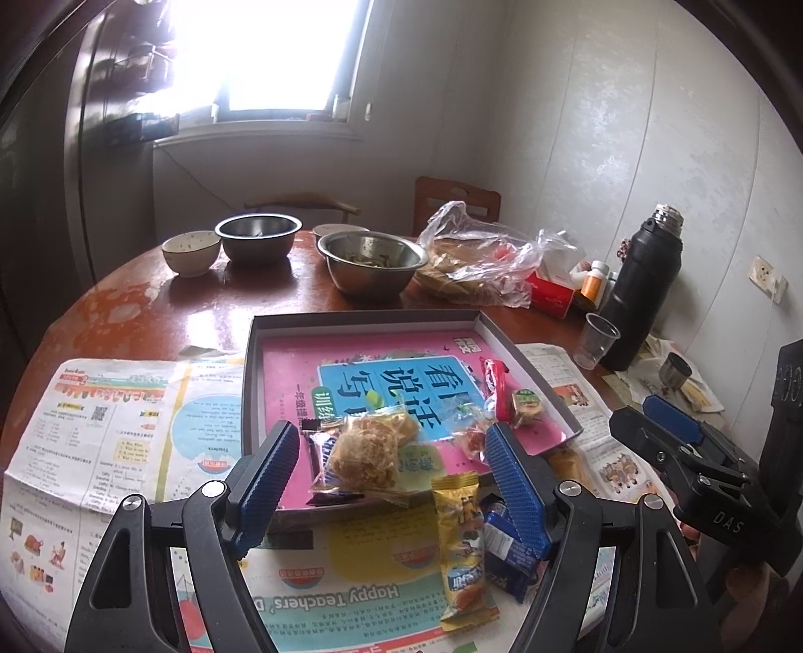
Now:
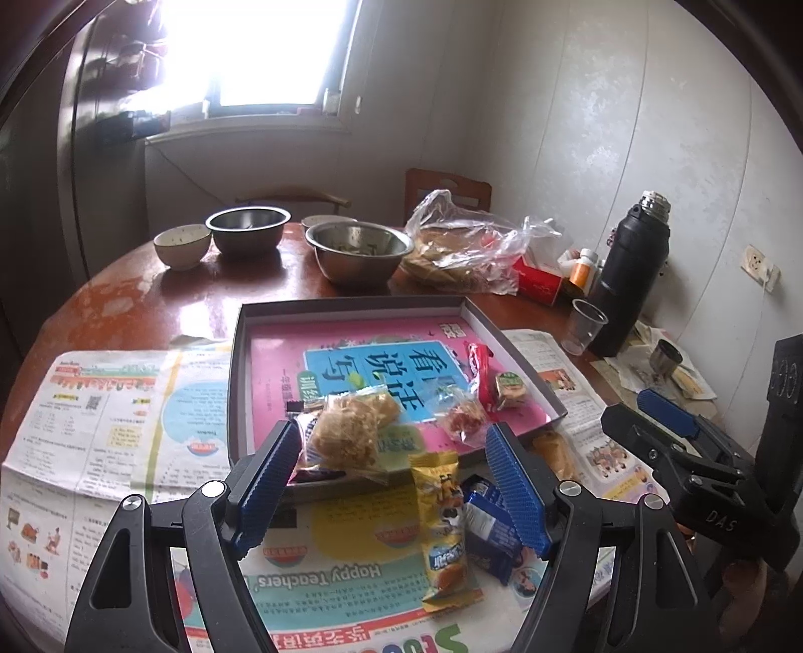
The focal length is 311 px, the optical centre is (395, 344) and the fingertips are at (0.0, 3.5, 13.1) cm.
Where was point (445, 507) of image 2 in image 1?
[466, 529]
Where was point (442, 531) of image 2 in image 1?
[462, 552]
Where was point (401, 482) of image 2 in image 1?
[420, 503]
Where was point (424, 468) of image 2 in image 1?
[446, 491]
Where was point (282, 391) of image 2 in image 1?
[297, 407]
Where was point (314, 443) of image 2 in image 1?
[334, 465]
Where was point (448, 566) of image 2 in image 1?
[467, 587]
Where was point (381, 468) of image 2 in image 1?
[401, 490]
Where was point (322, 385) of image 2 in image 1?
[337, 401]
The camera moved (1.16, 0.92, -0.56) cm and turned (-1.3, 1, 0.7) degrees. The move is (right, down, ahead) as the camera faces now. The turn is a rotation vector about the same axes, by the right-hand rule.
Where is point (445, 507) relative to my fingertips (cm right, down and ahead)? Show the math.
Same point in image 1: (466, 529)
Lens distortion: too large to triangulate
Estimated depth ≈ 17.8 cm
Right of the camera ≈ 3.2 cm
Down from the camera ≈ 10.5 cm
From the fingertips = (right, down, depth) − fingertips = (3.2, 10.5, 17.8) − (0.0, 3.5, 13.1) = (3.2, 7.0, 4.7) cm
Between the fingers? no
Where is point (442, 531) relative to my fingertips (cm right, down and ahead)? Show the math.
Same point in image 1: (462, 552)
Lens distortion: too large to triangulate
Estimated depth ≈ 17.3 cm
Right of the camera ≈ 3.1 cm
Down from the camera ≈ 12.1 cm
From the fingertips = (right, down, depth) − fingertips = (3.1, 12.1, 17.3) − (0.0, 3.5, 13.1) = (3.1, 8.6, 4.2) cm
Between the fingers? no
